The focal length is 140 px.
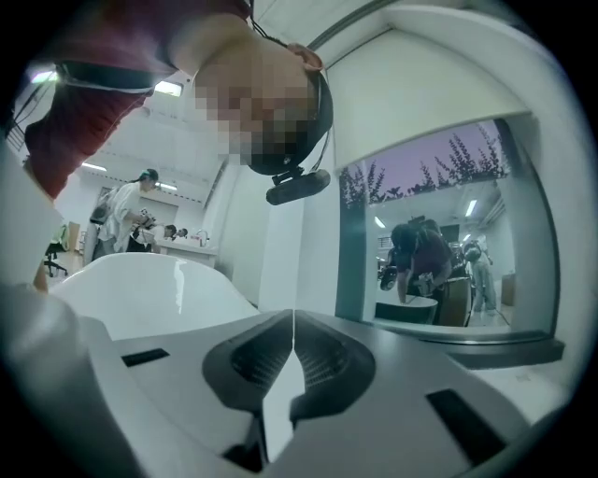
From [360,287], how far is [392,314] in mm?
350

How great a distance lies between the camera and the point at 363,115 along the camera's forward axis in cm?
46.4

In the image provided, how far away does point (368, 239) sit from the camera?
706 millimetres

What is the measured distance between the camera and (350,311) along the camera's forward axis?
2.161ft

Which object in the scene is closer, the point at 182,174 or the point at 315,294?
the point at 315,294

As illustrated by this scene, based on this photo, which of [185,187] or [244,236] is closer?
[244,236]

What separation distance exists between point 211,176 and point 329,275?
4121mm

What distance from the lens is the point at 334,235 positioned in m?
0.506

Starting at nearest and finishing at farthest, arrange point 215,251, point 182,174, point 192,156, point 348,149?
1. point 348,149
2. point 215,251
3. point 192,156
4. point 182,174

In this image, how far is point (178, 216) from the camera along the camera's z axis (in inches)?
169.23

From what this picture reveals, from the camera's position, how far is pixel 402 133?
1.095 ft

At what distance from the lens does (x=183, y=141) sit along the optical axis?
6.705 ft

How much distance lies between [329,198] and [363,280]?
462mm

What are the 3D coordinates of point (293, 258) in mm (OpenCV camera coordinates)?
(-10, 49, 395)

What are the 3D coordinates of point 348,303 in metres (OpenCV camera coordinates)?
(0.267, 0.326, 0.668)

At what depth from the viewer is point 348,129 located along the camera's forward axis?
0.519 metres

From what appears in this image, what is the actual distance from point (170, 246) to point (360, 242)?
1306 mm
